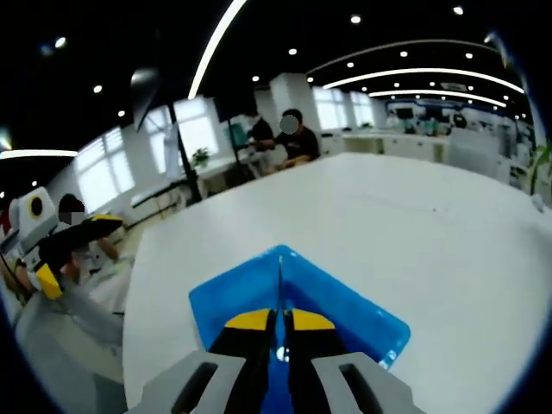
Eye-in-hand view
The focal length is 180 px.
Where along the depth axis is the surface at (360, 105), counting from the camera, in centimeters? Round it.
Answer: Estimated at 472 cm.
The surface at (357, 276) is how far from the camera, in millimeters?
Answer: The camera is 210 mm from the surface at (357, 276).
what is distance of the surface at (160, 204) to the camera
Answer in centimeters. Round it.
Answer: About 326 cm from the camera.
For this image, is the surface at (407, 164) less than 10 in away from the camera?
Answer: No.
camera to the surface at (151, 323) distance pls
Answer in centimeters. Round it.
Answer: Approximately 18 cm.
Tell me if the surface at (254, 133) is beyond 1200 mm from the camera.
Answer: Yes.
